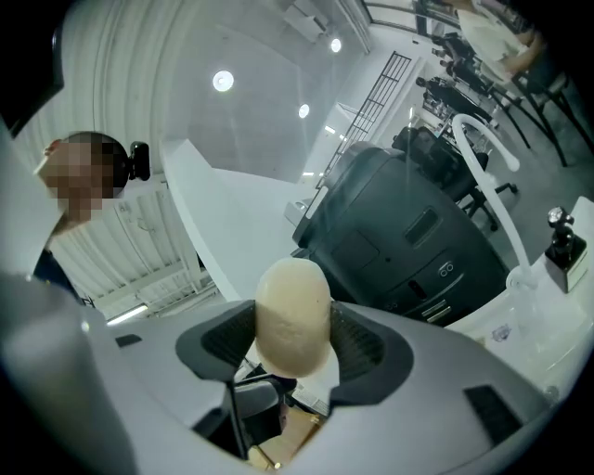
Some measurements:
am i right that the point at (183,182) is further from camera than the point at (193,249) -> No.
Who's closer to the camera, the point at (411,175) or the point at (259,126)? -> The point at (411,175).
How far is the point at (406,232) from where the picture was taken? -> 36.0 centimeters.
